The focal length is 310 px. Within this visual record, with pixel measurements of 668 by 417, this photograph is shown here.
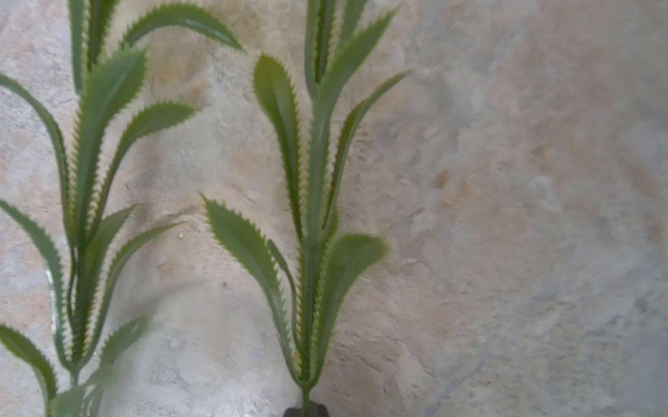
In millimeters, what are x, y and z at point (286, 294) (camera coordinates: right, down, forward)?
(-16, 27, 99)

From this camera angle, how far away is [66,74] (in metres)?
0.112

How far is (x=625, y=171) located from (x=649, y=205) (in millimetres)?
10

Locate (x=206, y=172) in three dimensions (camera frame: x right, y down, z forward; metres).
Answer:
(-0.045, -0.011, 0.104)

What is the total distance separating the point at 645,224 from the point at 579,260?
1.8cm

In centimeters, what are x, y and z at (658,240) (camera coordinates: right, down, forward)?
(8.7, 0.9, 9.1)

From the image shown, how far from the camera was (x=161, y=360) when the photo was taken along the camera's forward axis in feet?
0.324

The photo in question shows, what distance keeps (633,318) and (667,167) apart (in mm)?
39

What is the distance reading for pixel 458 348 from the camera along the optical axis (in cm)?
9.2

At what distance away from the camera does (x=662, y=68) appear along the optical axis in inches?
3.76

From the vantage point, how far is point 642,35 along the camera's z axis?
97mm

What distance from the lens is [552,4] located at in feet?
0.326

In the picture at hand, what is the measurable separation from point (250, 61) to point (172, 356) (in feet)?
0.323

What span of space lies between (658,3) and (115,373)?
19.7 centimetres

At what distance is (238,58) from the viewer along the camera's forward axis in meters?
0.106

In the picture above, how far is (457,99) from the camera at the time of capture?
0.325ft

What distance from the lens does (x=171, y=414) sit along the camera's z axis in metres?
0.097

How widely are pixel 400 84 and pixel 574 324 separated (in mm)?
82
